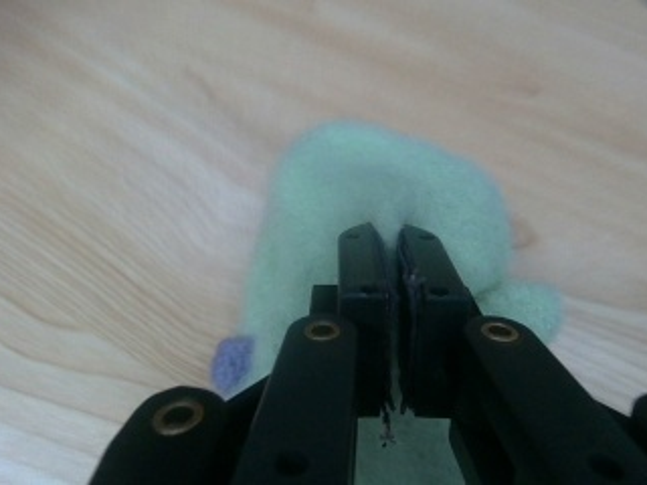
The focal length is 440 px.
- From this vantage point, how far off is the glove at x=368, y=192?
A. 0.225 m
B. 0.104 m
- B
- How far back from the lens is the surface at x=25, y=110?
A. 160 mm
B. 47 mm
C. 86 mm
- A
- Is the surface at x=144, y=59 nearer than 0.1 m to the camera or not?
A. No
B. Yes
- A
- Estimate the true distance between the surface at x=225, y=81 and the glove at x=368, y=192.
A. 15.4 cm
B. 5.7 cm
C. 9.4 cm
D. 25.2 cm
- C
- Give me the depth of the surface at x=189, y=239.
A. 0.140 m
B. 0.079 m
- A
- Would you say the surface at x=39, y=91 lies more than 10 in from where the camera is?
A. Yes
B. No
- B
